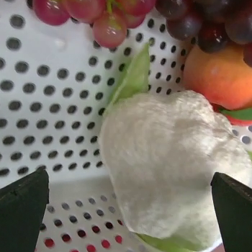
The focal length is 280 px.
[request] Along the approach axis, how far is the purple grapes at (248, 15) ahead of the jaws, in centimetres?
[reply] Roughly 5.5 cm ahead of the tips.
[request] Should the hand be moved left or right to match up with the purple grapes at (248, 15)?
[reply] That's right.
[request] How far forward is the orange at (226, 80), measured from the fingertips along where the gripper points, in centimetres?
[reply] I'd say 6.5 cm.
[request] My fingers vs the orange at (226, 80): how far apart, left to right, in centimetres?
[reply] Should be 6.2 cm to the right.
